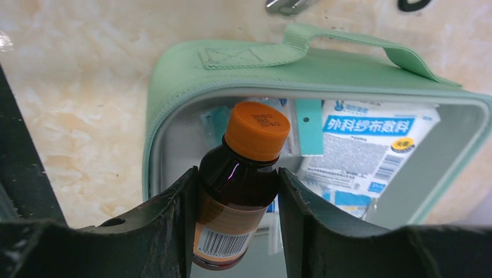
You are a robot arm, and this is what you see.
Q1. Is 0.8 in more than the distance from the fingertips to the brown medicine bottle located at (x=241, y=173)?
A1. no

